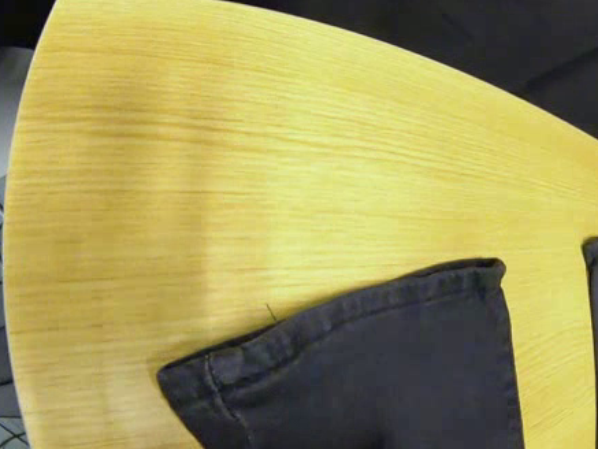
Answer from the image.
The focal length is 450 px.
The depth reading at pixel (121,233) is 6.0 in.
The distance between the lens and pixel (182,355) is 5.9 in.
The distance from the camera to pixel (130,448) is 5.1 in.
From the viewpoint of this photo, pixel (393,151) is 9.2 in away.
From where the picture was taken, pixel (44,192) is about 5.6 in away.
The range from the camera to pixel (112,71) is 6.6 in.
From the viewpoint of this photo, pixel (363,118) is 9.0 in away.
